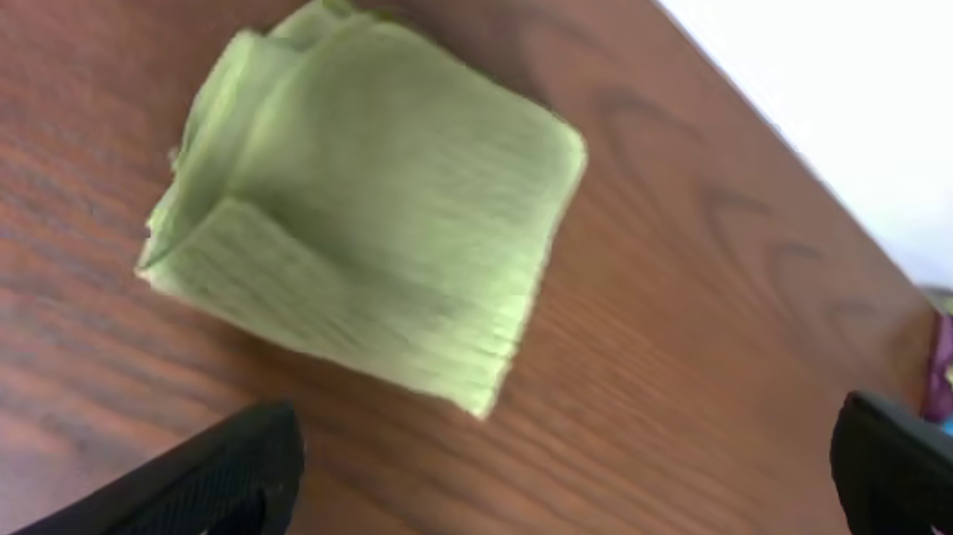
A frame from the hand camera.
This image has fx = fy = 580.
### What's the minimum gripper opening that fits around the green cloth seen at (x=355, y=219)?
~14.7 centimetres

